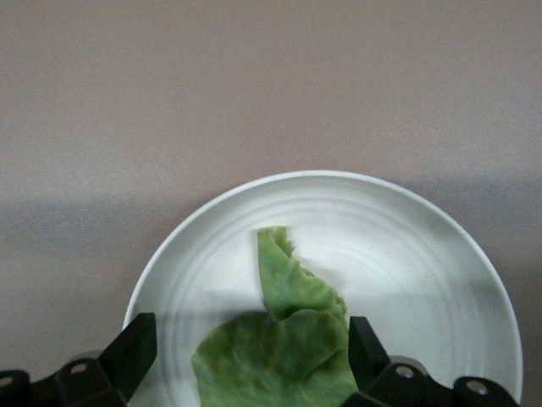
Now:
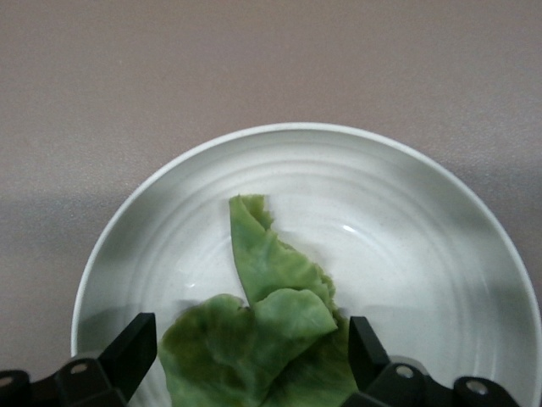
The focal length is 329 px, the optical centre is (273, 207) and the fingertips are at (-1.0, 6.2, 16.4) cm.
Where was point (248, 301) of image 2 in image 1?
[272, 319]
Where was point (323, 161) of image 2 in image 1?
[339, 199]
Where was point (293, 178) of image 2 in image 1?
[312, 212]
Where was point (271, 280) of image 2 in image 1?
[293, 300]
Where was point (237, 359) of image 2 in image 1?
[264, 369]
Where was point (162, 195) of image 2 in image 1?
[199, 227]
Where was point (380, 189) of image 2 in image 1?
[386, 223]
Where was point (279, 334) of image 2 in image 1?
[301, 348]
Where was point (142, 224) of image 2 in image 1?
[181, 251]
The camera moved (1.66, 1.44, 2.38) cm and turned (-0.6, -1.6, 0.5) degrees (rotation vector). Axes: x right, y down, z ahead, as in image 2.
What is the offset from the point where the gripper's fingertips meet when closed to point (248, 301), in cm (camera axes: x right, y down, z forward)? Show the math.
Match in image 1: (272, 319)
Lens distortion: small
Corrected for the turn = (272, 319) rotated by (0.6, 1.6, -0.5) degrees = (282, 315)
Shift in x = 282 - 248 = 34 px
Pixels from centre = 282 - 273 = 9 px
Depth = (focal length × move right - pixels from centre × move ahead) / shift = (329 × 1.66 - 9 × 2.38) / 34 = (546.14 - 21.42) / 34 = 524.72 / 34 = 15.4 cm
Right of the camera = (x - centre x) × depth / focal length = (248 - 273) × 15.4 / 329 = -1.2 cm
Down from the camera = (y - centre y) × depth / focal length = (301 - 207) × 15.4 / 329 = 4.4 cm
Offset = (right, down, depth) - fingertips = (-1.2, 4.4, 15.4) - (-1.0, 6.2, 16.4) = (-0.2, -1.8, -1.0) cm
Between the fingers? no
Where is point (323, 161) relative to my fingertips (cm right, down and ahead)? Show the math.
Match in image 1: (339, 199)
Lens distortion: small
Corrected for the turn = (339, 199) rotated by (0.6, 1.6, -0.5) degrees = (349, 195)
Shift in y = 195 - 161 = 34 px
Pixels from centre = 195 - 207 = -12 px
Depth = (focal length × move down - pixels from centre × move ahead) / shift = (329 × 1.44 - (-12) × 2.38) / 34 = (473.76 - (-28.56)) / 34 = 502.32 / 34 = 14.8 cm
Right of the camera = (x - centre x) × depth / focal length = (323 - 273) × 14.8 / 329 = 2.2 cm
Down from the camera = (y - centre y) × depth / focal length = (161 - 207) × 14.8 / 329 = -2.1 cm
Offset = (right, down, depth) - fingertips = (2.2, -2.1, 14.8) - (-1.0, 6.2, 16.4) = (3.2, -8.3, -1.6) cm
Between the fingers? no
